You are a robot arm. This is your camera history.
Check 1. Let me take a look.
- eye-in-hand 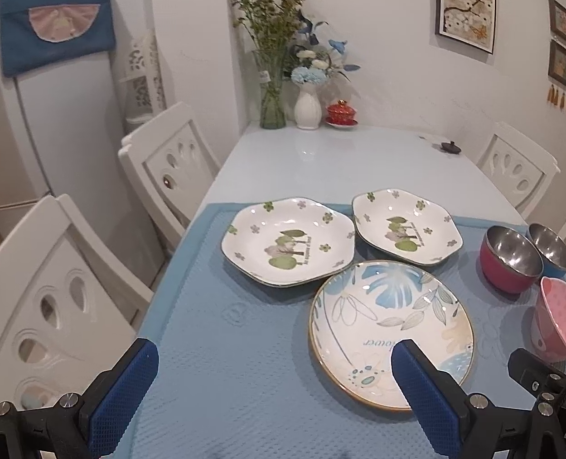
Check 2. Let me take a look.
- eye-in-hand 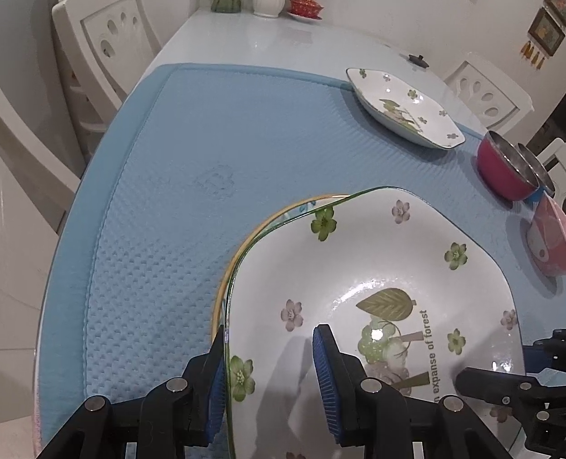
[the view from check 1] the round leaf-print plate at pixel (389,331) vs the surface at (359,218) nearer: The round leaf-print plate at pixel (389,331).
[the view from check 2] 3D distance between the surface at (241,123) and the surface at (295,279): 18.3 centimeters.
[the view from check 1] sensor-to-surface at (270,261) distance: 36.7 centimeters.
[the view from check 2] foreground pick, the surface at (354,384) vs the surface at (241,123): The surface at (354,384).
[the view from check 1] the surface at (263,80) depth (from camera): 77.6 centimeters.
